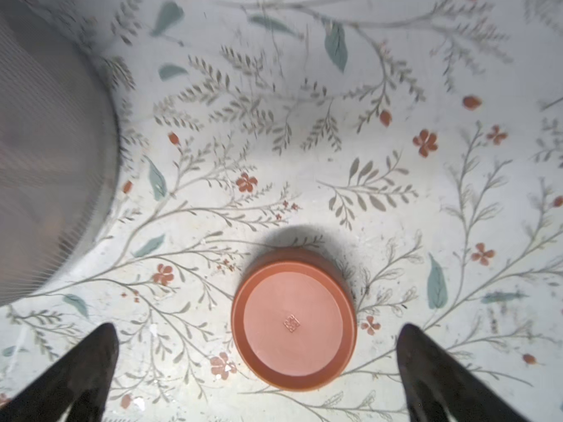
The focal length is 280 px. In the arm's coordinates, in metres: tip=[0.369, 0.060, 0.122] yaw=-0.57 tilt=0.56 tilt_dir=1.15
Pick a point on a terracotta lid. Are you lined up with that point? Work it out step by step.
Terracotta lid: pixel (292, 316)
Where the gripper would land: (275, 274)
Offset right in the picture ~ 0.012 m
Offset up in the picture ~ -0.026 m
Picture right, in the arm's axes = (cos(yaw), sin(yaw)) = (cos(-0.57), sin(-0.57)) = (0.842, -0.540)
Picture up, in the arm's axes = (-sin(yaw), cos(yaw)) = (0.540, 0.842)
Move = offset right * picture right + offset up * picture up = 0.012 * (0.842, -0.540) + (-0.026) * (0.540, 0.842) = (-0.004, -0.028) m
Target = tip + move = (0.369, 0.060) + (-0.004, -0.028) = (0.365, 0.032) m
Distance to move = sqrt((-0.004)**2 + (-0.028)**2) = 0.028 m
Lined up (within 0.02 m)? 0.028 >= 0.02, so no
